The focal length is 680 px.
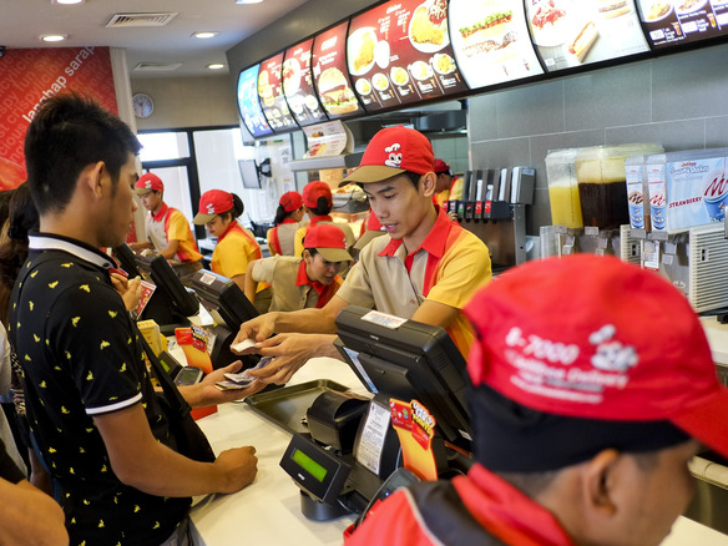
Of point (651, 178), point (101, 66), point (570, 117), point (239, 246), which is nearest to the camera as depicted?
point (651, 178)

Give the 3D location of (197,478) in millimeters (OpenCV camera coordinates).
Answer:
(-383, 472, 1577)

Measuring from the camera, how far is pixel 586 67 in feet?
11.2

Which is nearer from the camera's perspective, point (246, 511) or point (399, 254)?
point (246, 511)

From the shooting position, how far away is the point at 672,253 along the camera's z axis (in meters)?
3.05

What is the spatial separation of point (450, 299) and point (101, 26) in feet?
18.4

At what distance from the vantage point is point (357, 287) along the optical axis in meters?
2.51

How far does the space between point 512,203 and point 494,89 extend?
0.71m

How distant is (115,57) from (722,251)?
6.61m

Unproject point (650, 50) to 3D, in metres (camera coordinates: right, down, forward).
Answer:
(1.28, -1.00, 3.07)

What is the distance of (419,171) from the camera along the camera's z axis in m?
2.20

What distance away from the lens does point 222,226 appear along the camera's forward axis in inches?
202

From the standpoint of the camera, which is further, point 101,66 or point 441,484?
point 101,66

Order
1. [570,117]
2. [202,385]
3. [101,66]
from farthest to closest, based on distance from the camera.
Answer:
[101,66] > [570,117] > [202,385]

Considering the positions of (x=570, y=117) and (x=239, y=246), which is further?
(x=239, y=246)

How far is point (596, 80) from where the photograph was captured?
3.82 m

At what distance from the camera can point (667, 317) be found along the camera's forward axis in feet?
1.89

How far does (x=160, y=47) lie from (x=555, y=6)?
553 cm

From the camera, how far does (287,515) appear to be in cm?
163

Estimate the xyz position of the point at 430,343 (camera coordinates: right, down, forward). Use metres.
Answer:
(0.12, 0.12, 1.18)

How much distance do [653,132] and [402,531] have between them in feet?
11.1

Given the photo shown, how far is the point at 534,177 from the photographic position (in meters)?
4.29

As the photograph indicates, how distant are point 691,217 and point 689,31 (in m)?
0.78
